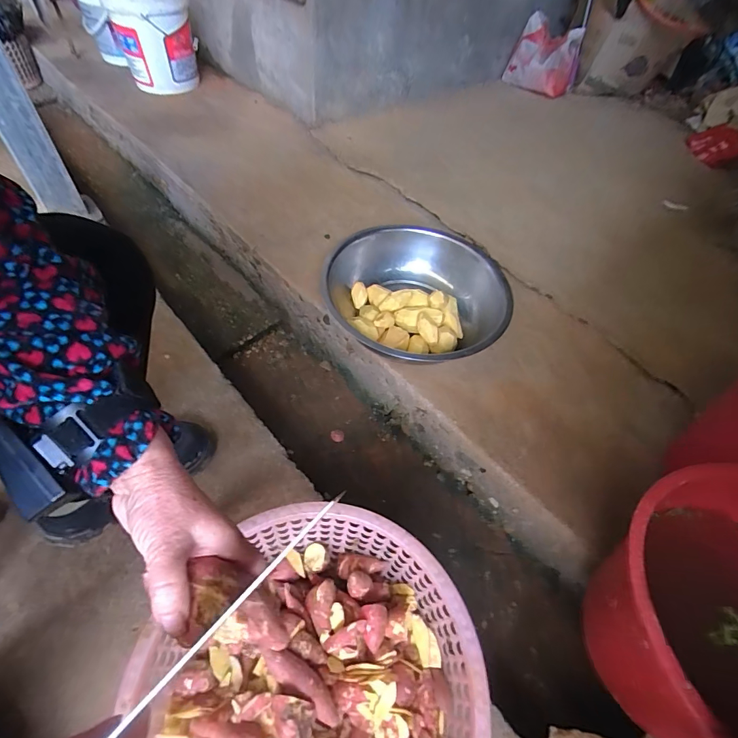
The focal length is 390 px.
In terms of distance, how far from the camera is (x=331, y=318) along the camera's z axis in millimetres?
859

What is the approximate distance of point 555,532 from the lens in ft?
2.166

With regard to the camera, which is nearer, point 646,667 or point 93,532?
point 646,667

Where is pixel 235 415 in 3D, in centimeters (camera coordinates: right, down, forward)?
(-24.4, 8.4, 71.5)

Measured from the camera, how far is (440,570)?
0.483 metres

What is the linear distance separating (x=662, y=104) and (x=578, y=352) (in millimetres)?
2104

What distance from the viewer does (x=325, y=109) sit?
4.159 ft

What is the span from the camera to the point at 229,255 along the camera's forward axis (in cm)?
106.3

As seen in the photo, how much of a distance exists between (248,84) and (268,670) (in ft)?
5.620

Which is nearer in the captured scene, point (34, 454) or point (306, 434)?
point (34, 454)

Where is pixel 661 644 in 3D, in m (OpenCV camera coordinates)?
(0.265, 0.251, 0.356)

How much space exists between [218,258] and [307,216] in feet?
0.913

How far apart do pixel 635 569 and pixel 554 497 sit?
27.5cm

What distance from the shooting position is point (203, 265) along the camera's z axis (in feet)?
3.554

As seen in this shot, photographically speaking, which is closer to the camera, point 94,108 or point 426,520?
point 426,520

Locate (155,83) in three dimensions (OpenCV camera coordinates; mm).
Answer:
(-714, -955, 1310)

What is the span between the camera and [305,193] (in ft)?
3.519

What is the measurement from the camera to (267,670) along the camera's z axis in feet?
1.442

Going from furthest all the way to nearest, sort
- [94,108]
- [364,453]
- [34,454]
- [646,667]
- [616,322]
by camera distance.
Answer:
[94,108] → [616,322] → [364,453] → [646,667] → [34,454]

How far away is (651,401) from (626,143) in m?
1.049

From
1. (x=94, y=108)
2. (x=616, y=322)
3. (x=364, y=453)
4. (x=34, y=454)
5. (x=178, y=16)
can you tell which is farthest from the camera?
(x=94, y=108)

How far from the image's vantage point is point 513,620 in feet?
2.221

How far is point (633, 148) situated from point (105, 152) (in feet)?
6.045
